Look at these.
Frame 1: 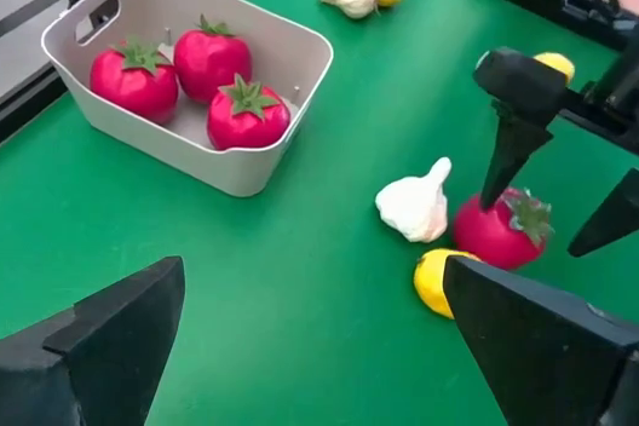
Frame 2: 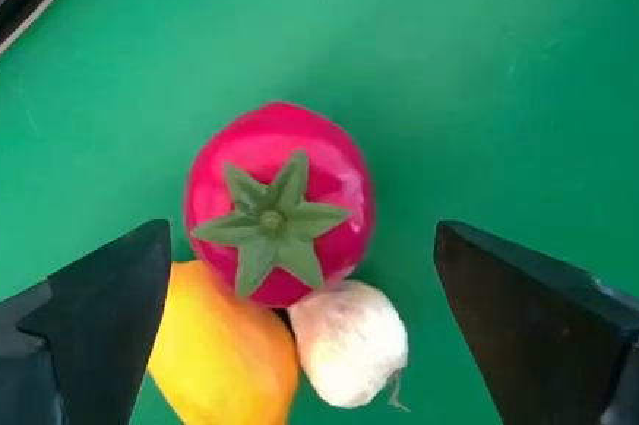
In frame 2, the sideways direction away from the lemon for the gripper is right.
